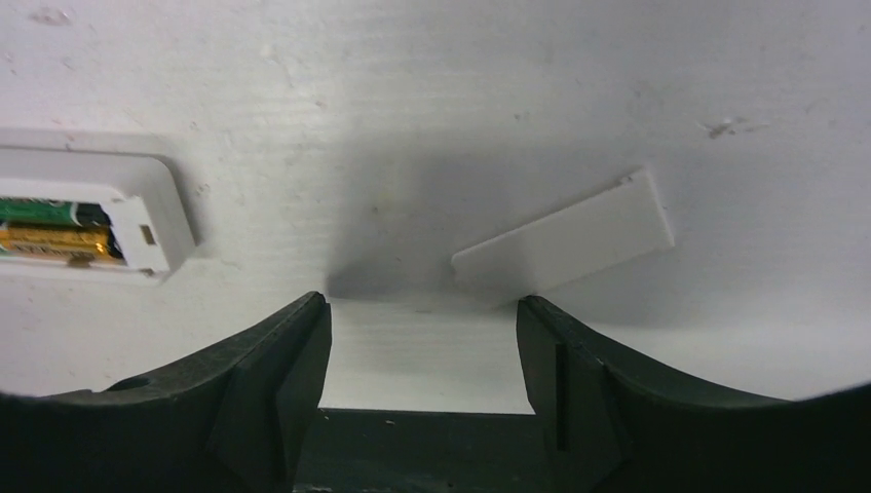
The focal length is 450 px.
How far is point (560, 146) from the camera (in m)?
0.119
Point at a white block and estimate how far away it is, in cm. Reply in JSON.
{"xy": [606, 230], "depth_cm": 13.1}
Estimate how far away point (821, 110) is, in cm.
10.7
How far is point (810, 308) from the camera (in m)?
0.139
